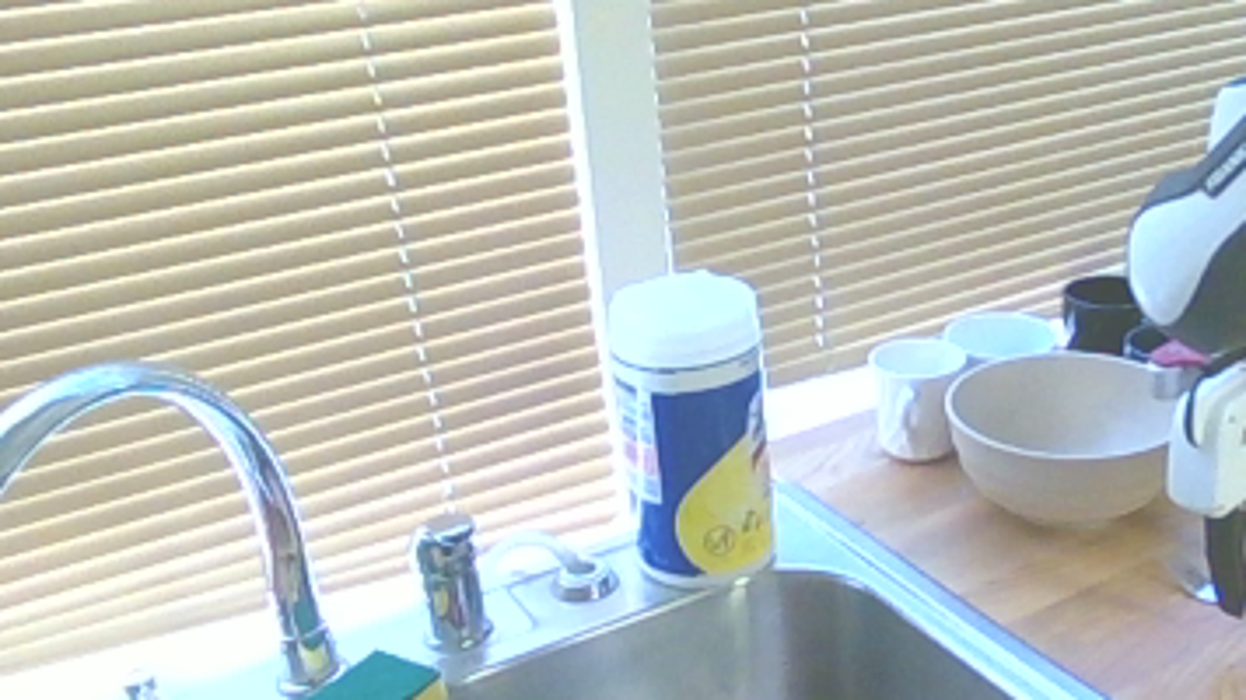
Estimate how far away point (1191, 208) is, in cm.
69.3
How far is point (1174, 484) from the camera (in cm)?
83.8
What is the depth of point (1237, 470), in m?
0.83
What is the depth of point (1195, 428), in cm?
81.8
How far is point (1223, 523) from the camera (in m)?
0.87
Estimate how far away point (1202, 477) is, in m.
0.82
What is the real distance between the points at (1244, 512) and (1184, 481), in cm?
6.5
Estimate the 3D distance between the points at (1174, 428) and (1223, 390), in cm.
3.7
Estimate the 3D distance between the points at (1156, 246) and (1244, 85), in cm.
14.1
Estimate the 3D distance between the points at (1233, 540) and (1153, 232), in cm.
25.2
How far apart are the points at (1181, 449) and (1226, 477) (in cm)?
3.2
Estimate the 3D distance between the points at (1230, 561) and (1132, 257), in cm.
25.4
